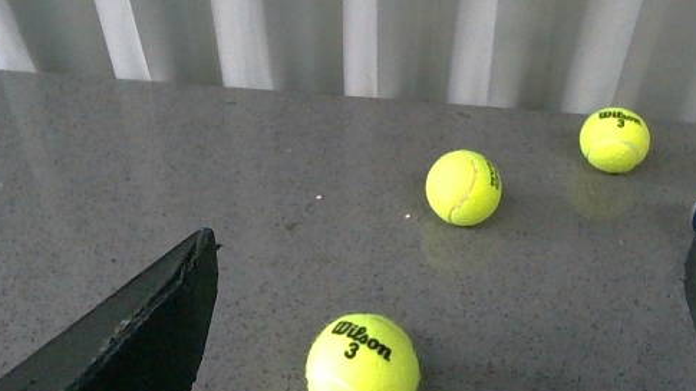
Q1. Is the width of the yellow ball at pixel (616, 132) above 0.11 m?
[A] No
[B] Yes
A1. [A]

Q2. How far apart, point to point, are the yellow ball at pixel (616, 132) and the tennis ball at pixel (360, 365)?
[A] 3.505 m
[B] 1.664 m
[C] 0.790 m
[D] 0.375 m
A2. [D]

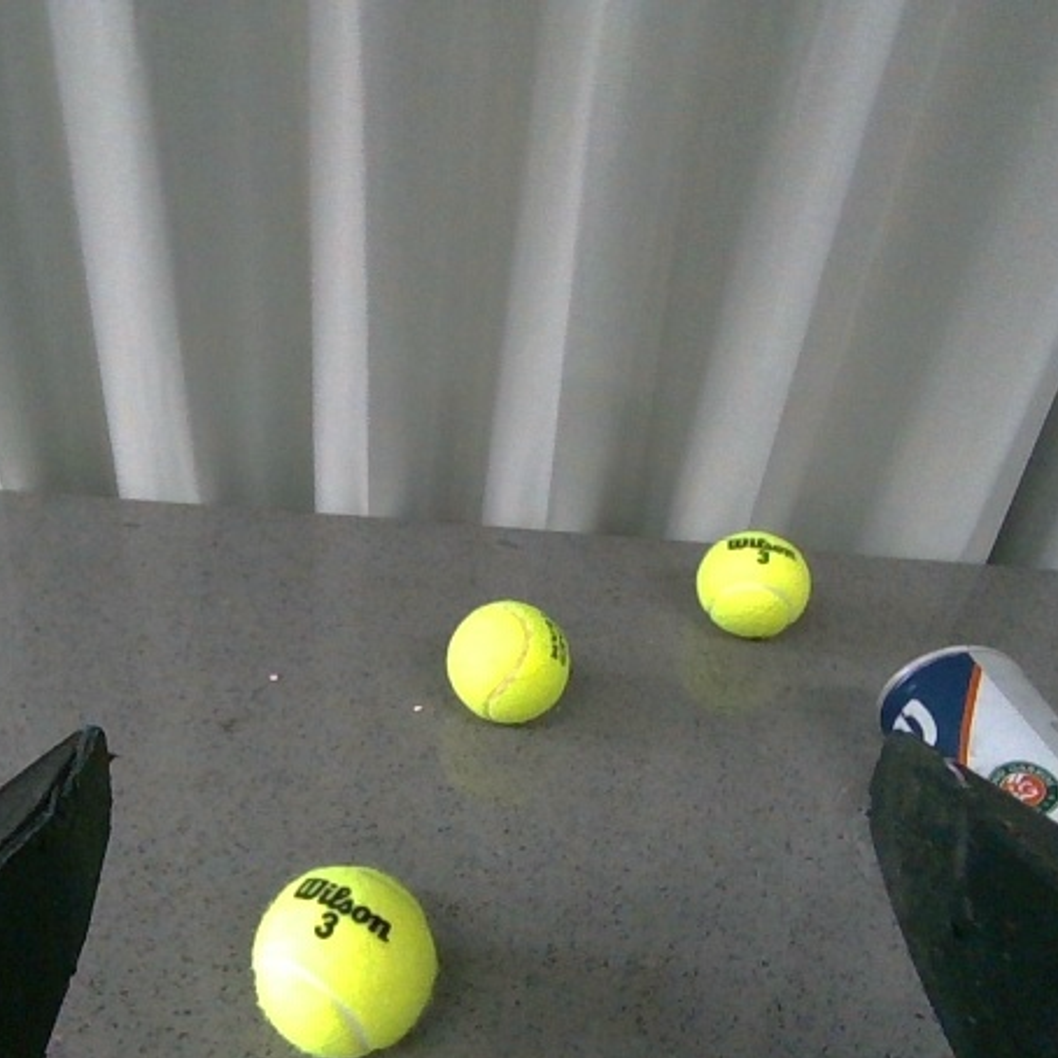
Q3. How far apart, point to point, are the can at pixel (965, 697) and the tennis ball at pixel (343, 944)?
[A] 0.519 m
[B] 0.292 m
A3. [B]

